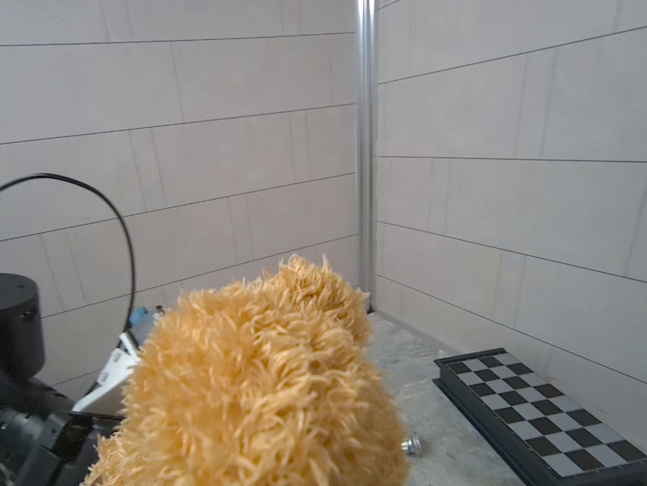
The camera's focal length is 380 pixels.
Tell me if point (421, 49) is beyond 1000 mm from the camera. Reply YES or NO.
NO
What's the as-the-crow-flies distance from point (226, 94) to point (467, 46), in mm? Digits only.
404
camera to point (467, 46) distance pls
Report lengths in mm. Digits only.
676
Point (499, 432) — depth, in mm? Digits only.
513
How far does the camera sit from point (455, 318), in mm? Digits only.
768
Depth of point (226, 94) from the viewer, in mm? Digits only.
710
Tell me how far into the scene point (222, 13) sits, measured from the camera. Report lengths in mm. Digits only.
689
